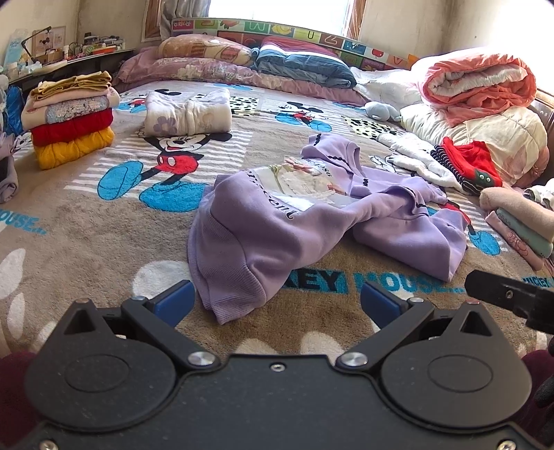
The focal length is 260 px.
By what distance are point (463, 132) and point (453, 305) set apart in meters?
0.78

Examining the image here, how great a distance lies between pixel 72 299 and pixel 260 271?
0.21 meters

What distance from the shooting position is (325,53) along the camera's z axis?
1342mm

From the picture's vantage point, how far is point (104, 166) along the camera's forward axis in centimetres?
40.0

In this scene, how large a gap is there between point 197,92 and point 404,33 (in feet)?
5.32

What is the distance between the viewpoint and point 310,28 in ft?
4.76

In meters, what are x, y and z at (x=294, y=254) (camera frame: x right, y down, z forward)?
(0.016, 0.029, 0.248)

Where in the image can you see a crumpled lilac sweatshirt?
(311, 222)

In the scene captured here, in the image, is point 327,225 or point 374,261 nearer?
point 327,225

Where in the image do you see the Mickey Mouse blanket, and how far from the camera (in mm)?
(86,222), 285 mm

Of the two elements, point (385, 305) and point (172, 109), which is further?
point (172, 109)

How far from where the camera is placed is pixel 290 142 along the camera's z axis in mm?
610

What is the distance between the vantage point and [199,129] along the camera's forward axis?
554 mm

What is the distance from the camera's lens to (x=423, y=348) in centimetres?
5.7

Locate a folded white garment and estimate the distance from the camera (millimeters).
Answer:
(187, 113), 533 millimeters

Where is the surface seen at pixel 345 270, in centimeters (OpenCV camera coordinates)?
(8.3, 5.8, 31.1)

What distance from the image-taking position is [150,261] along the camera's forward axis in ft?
0.87

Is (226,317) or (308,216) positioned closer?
(226,317)

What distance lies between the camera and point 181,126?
1.752 feet

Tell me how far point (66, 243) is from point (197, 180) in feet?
0.76
